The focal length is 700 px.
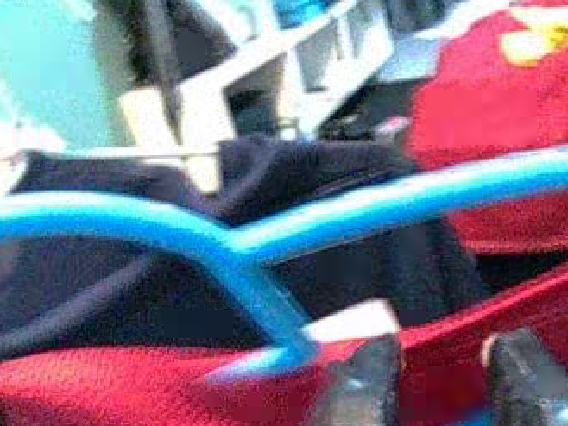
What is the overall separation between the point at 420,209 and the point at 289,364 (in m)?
0.032

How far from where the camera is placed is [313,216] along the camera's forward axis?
110 millimetres

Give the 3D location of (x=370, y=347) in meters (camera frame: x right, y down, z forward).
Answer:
(0.013, 0.020, 0.101)

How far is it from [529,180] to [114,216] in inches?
2.54

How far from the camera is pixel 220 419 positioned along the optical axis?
0.381 feet

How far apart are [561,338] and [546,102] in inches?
43.81

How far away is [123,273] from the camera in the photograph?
0.329 meters

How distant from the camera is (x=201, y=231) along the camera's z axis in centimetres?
11.0

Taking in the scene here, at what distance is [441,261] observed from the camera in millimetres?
446

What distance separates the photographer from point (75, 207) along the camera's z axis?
0.365 ft

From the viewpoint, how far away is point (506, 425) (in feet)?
0.272

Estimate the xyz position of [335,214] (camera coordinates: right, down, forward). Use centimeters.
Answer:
(0.8, 0.0, 11.0)

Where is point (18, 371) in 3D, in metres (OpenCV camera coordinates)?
(-0.045, 0.027, 0.124)

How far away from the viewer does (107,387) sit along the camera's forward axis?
12.1cm

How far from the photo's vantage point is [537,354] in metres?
0.091
